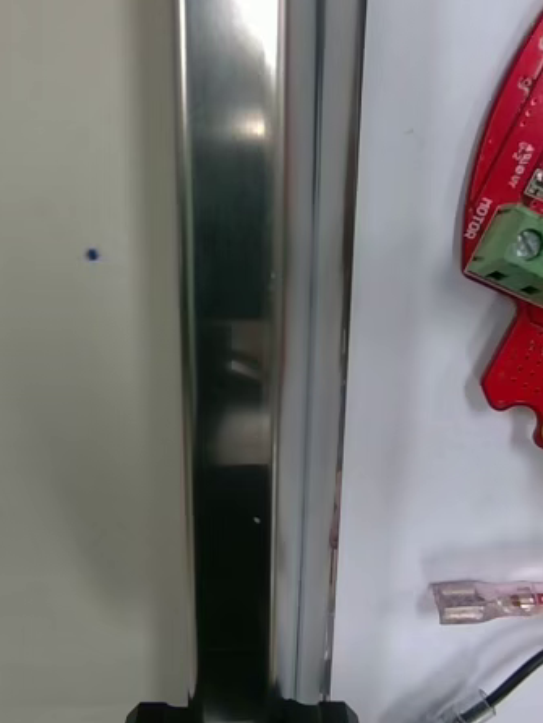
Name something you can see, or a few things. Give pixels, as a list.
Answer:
- black cable [538, 655]

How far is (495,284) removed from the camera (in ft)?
0.329

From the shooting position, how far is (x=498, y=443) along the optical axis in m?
0.110

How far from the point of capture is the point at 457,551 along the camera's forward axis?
11.5cm

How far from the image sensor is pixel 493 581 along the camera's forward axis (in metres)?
0.117

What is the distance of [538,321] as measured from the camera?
0.338 ft

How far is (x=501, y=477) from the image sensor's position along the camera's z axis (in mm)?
111

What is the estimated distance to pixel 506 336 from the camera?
0.342ft

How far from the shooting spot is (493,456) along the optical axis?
0.110m
